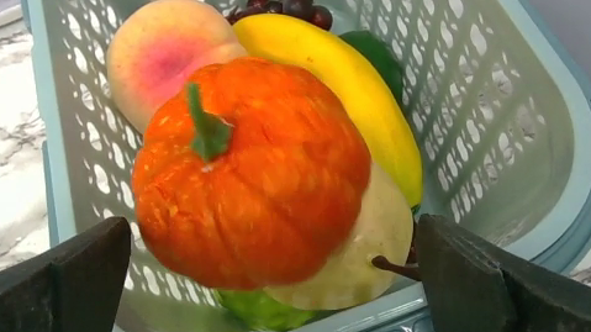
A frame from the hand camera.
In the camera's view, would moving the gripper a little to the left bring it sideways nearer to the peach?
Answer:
Yes.
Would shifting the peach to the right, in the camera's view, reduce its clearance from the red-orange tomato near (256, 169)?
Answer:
Yes.
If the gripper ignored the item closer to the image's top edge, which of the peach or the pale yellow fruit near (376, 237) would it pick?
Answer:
The pale yellow fruit.
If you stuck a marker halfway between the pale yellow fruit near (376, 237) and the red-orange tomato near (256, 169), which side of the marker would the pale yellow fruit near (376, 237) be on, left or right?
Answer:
Right.
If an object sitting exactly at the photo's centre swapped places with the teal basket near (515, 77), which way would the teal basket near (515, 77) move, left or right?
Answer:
Left.
